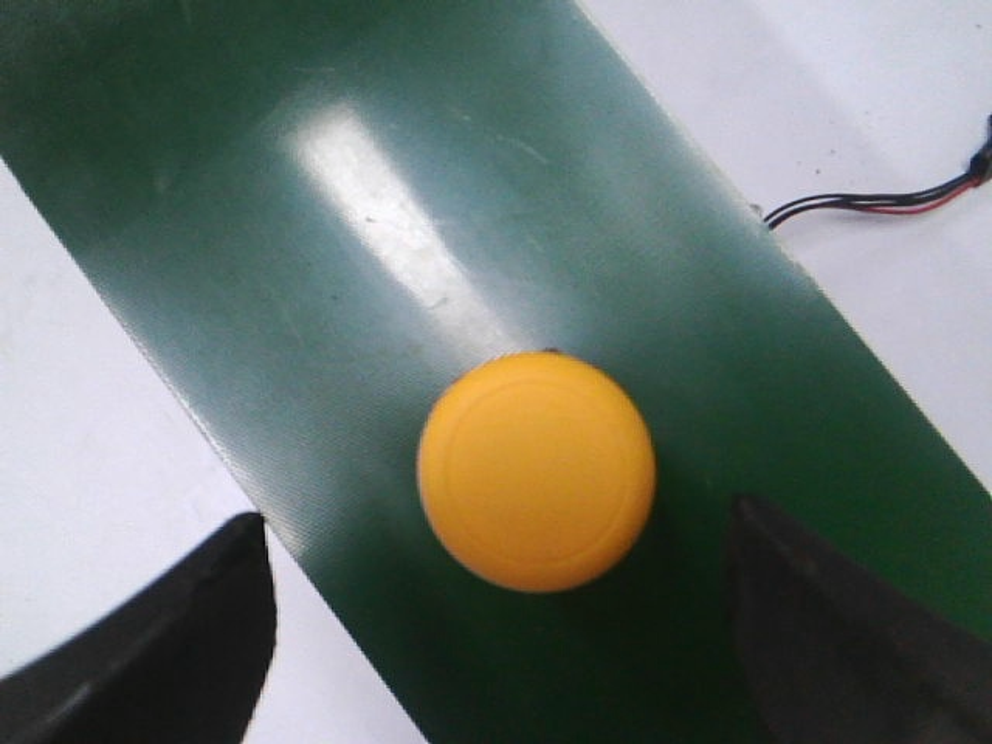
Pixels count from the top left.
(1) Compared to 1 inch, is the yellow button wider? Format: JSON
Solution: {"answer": true}
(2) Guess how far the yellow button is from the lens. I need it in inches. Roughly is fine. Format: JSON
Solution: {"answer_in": 5}
